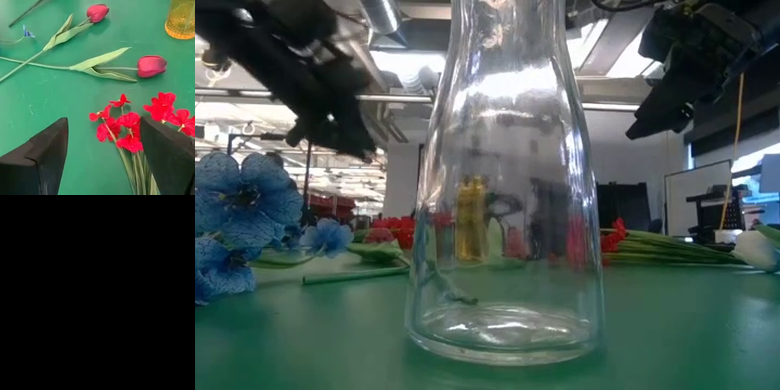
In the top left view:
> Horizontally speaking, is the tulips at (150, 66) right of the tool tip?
yes
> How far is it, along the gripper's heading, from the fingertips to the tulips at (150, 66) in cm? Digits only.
17.3
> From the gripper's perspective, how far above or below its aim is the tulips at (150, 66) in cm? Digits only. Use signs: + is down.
-0.5
